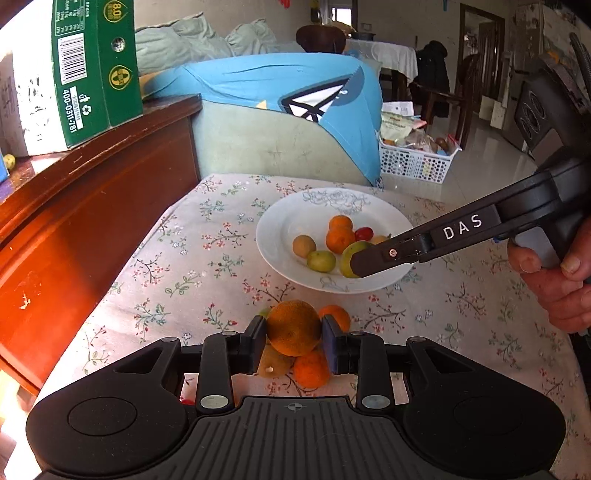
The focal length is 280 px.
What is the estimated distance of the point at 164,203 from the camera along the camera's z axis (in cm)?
39.2

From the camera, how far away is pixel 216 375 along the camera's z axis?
0.073 m

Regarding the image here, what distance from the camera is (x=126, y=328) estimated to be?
0.243 metres

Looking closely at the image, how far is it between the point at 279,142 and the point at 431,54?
2530 millimetres

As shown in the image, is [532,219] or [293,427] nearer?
[293,427]

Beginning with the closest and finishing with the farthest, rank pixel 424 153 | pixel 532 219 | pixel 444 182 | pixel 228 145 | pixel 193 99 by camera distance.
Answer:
pixel 532 219 → pixel 193 99 → pixel 228 145 → pixel 424 153 → pixel 444 182

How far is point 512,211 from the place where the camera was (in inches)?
3.68

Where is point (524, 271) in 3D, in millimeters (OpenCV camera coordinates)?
(139, 10, 125)

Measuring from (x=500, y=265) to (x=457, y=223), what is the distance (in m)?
0.294

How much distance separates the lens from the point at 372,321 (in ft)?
0.846

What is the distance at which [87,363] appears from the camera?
204mm

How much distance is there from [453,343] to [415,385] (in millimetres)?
200

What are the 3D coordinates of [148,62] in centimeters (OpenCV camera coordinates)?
(-34.5, -45.0, 45.7)

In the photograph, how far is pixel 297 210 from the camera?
382 millimetres

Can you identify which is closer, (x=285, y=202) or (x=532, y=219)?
(x=532, y=219)

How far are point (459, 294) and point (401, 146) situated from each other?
1068 millimetres

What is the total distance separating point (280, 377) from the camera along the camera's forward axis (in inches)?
8.47

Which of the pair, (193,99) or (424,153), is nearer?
(193,99)

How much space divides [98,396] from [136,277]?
0.928 feet

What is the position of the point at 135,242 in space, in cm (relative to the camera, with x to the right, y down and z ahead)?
(-22.4, -1.9, 33.8)

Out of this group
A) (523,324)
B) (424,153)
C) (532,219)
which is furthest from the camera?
(424,153)

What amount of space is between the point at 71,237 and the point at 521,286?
55.5 cm

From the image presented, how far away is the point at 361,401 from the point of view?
6.1cm
